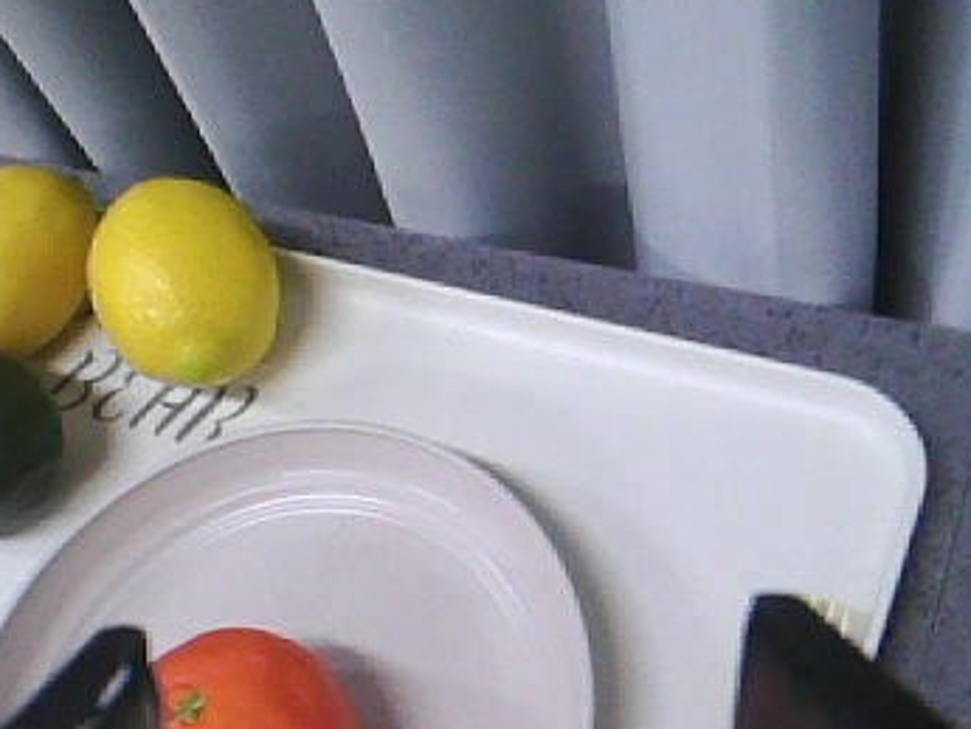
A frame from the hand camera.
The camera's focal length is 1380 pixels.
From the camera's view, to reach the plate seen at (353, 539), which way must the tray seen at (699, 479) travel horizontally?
Left.

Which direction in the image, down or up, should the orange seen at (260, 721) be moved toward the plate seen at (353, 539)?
Up.

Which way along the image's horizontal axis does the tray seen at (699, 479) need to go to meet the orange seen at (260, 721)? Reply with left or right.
Left.

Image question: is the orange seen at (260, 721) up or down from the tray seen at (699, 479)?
Down.

